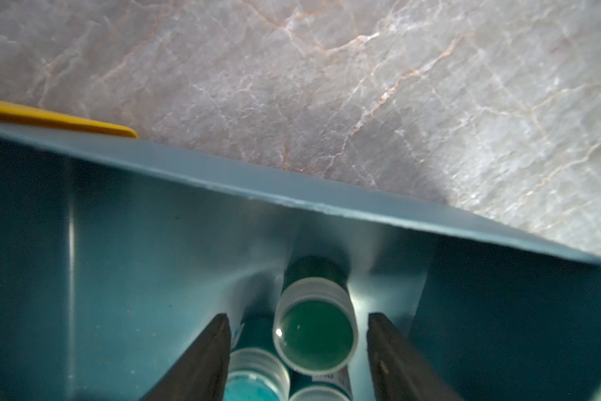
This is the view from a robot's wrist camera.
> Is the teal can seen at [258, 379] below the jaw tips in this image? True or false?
true
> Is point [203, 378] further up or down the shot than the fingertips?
down
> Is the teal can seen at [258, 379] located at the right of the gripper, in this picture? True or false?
false
